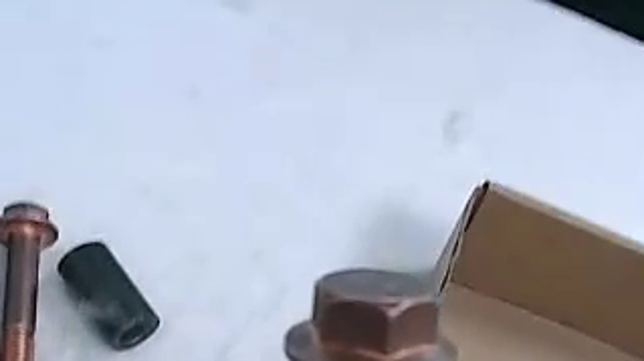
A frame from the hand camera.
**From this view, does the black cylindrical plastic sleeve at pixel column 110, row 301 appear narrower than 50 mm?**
yes

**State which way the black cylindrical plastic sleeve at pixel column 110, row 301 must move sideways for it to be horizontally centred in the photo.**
right

